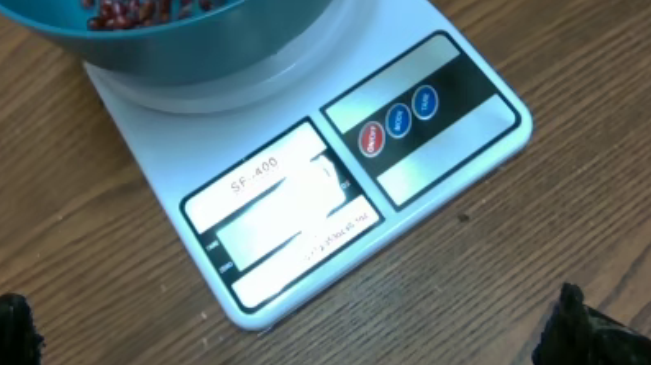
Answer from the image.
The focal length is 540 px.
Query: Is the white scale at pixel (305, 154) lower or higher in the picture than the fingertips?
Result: In the picture, the white scale at pixel (305, 154) appears higher than the fingertips.
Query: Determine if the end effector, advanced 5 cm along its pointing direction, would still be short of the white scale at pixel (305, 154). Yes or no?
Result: yes
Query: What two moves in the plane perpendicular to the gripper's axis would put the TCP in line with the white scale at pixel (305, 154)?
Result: The gripper should go 0.4 cm to the right and 3.4 cm down.
